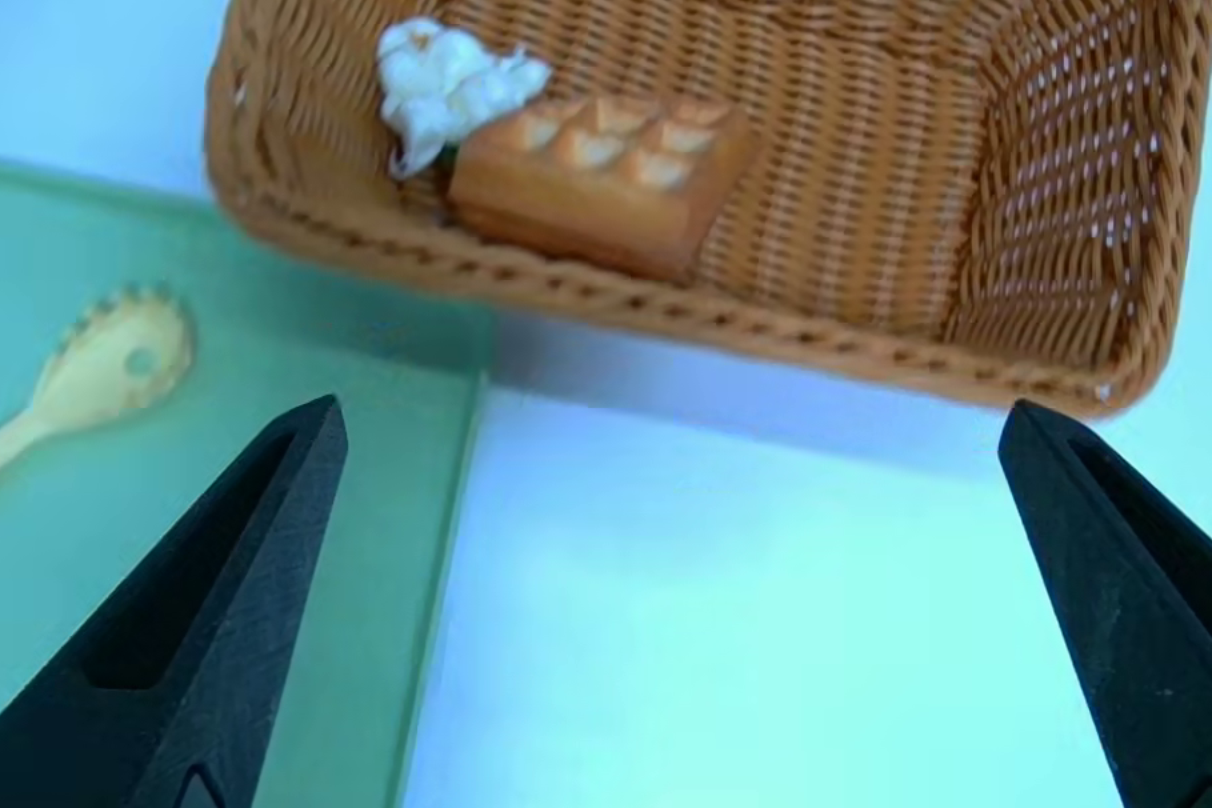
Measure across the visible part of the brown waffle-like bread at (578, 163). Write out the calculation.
Actual size ≈ 8.6 cm
Endpoints: (470, 136), (723, 201)
Size in pixels = sqrt((723 - 470)^2 + (201 - 136)^2) = 261 px
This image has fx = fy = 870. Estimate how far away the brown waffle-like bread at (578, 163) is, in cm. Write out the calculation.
Distance from the camera = focal length * actual size / size in pixels = 870 * 8.6 / 261 = 28.7 cm
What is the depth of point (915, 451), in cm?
34.3
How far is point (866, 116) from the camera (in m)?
0.346
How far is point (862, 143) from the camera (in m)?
0.344
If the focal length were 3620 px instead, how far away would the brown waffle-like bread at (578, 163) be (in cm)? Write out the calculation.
Distance from the camera = focal length * actual size / size in pixels = 3620 * 8.6 / 261 = 119.3 cm
